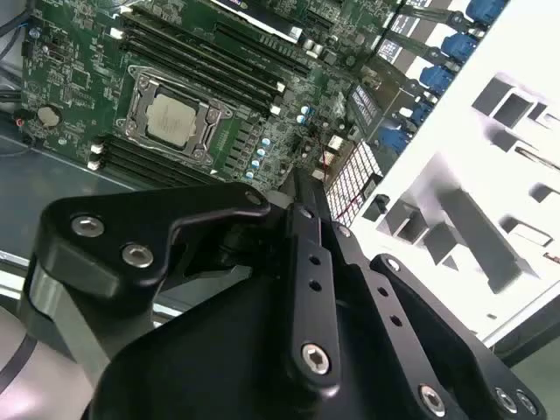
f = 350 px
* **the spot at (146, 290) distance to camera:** 2.8 inches
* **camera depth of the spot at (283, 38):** 9.3 inches
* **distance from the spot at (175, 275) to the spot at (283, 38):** 7.7 inches
